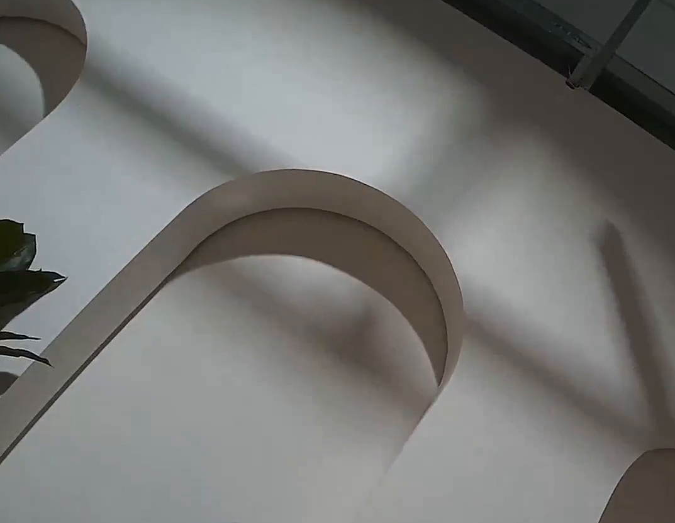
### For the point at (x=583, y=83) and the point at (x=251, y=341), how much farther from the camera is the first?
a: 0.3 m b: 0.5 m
a

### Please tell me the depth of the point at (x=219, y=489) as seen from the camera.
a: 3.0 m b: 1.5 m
b

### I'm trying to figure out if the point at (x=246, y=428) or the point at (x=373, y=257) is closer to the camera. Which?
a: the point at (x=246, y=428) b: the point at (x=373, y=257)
a

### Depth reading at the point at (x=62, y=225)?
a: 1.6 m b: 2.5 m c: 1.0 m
a

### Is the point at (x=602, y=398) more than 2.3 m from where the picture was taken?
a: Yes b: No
b

